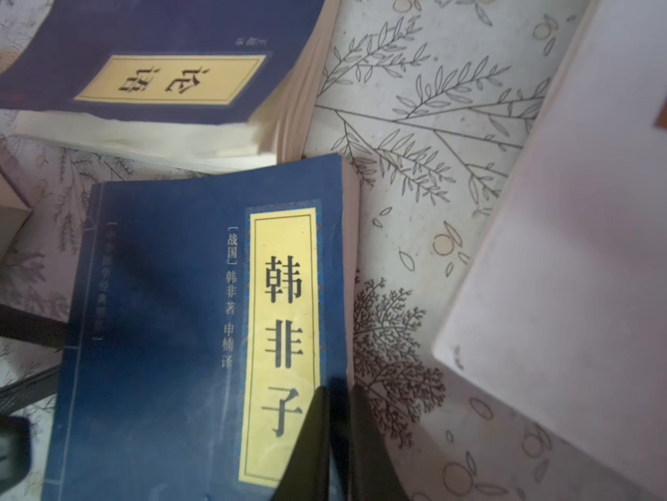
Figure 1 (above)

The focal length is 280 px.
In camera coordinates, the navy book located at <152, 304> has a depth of 12 centimeters.
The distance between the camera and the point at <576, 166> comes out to 6 centimeters.
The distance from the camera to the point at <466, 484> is 9 centimeters.
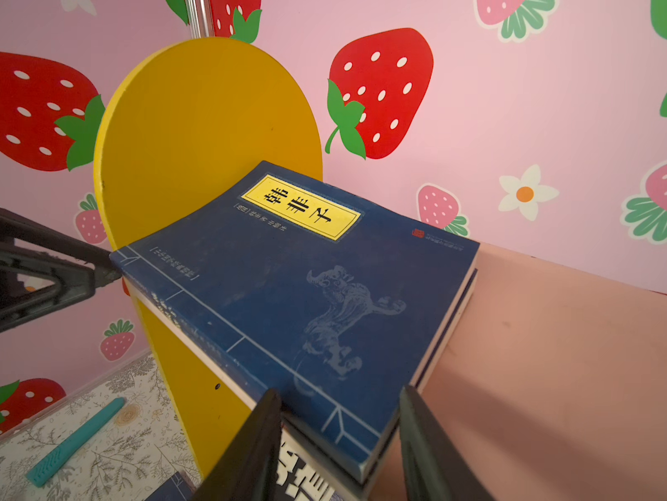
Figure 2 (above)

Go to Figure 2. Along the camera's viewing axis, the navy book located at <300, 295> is 14 centimeters out.
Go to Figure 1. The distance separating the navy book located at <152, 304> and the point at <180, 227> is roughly 3 centimeters.
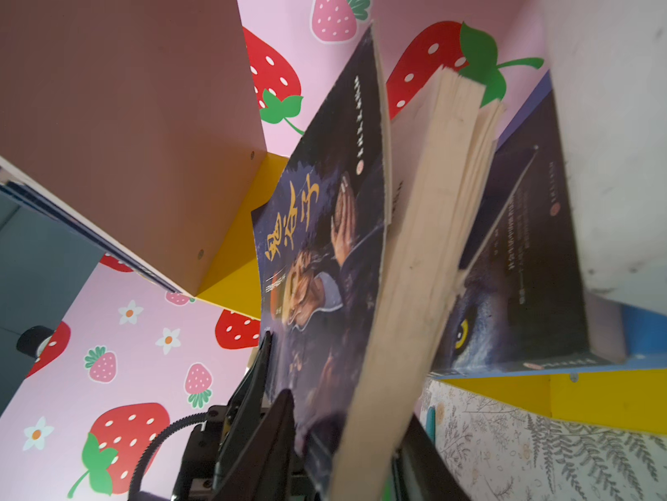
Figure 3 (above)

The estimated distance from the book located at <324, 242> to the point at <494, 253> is 13 centimeters.
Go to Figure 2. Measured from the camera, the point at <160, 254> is 17 centimeters away.
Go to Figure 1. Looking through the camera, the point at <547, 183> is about 6 centimeters away.
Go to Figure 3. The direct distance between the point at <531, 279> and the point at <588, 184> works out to 6 centimeters.
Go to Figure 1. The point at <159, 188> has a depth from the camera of 13 centimeters.
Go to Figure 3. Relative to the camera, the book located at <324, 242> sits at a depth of 11 centimeters.
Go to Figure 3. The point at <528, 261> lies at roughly 14 centimeters from the camera.
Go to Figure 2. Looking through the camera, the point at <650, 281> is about 30 centimeters away.
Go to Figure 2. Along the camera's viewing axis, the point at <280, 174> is 22 centimeters out.
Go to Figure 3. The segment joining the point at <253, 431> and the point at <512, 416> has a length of 33 centimeters.
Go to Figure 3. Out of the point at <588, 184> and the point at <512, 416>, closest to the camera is the point at <588, 184>.
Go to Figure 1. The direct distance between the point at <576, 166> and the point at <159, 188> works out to 15 centimeters.
